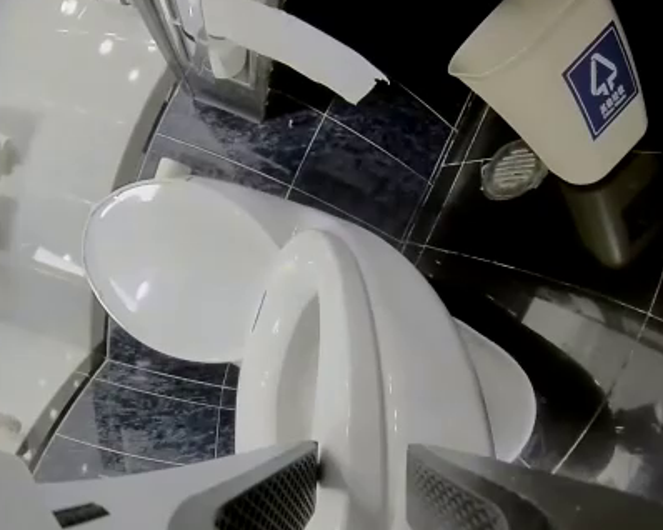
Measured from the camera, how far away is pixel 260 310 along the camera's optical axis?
0.46 m

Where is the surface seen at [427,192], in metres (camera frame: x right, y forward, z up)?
(0.325, 0.845, 0.261)

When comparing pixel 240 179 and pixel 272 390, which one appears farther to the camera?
pixel 240 179

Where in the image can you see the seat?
(330, 317)

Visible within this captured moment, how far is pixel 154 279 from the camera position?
0.47 meters

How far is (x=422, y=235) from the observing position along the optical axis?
2.604ft

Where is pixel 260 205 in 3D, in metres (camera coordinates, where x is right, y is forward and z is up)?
(-0.138, 0.500, 0.117)

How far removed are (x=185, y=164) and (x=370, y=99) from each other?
21.88 inches

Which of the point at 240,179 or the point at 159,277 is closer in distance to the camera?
the point at 159,277

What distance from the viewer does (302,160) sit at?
72.4 centimetres

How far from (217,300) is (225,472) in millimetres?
465

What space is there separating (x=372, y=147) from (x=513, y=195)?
1.431ft

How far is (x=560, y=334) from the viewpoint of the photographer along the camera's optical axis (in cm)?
32.4

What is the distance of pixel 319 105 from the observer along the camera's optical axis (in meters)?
0.70

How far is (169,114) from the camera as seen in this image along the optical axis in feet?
1.98

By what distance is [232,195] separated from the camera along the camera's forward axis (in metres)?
0.47

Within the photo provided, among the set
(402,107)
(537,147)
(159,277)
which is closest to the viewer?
(537,147)

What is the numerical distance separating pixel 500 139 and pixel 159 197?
844mm
